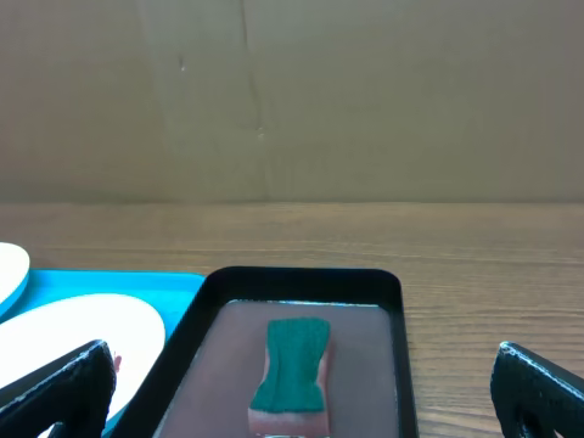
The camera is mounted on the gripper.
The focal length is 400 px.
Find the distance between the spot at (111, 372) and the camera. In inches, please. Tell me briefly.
Along the camera's viewing axis, the spot at (111, 372) is 3.8 in out.

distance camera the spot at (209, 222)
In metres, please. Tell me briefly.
The spot at (209, 222) is at a depth of 0.606 m.

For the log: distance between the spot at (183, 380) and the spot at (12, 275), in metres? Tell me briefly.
Measured in 3D, the distance from the spot at (183, 380) to the spot at (12, 275) is 0.278 m.

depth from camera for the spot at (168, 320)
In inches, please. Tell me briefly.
The camera sees the spot at (168, 320) at a depth of 15.7 in.

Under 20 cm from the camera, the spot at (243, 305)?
Nope

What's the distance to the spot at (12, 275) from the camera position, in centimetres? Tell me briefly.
From the viewpoint of this photo, the spot at (12, 275) is 46.1 cm away.

